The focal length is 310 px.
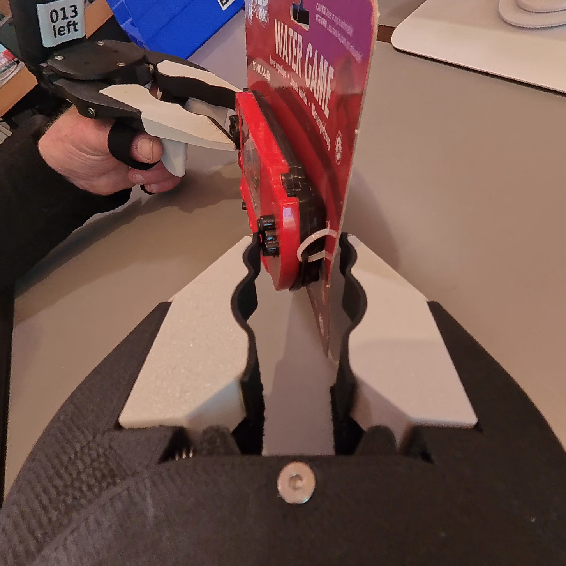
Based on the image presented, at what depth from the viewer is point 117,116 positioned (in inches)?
8.86

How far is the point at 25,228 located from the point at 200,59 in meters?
0.360

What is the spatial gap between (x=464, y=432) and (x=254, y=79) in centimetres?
21.7

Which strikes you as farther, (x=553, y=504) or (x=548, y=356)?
(x=548, y=356)

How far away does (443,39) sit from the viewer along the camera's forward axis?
24.8 cm

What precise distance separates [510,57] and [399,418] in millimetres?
278

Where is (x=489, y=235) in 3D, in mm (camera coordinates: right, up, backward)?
(119, 28, -171)

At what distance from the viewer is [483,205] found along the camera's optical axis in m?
0.180

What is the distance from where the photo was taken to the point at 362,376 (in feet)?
0.234

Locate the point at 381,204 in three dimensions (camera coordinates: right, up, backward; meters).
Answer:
(0.070, 0.056, -0.215)

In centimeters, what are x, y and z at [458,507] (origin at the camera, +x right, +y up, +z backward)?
(2.6, -3.4, -4.7)

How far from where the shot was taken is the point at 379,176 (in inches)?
8.89

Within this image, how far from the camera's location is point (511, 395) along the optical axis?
66 millimetres

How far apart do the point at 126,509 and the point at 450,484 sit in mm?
49

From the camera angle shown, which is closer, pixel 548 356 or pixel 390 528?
pixel 390 528

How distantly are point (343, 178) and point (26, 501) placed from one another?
10.1 cm

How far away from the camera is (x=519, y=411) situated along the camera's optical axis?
2.48 inches

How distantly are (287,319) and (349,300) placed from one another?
0.357 feet

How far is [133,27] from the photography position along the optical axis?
551 mm

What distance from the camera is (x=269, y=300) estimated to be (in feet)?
0.745
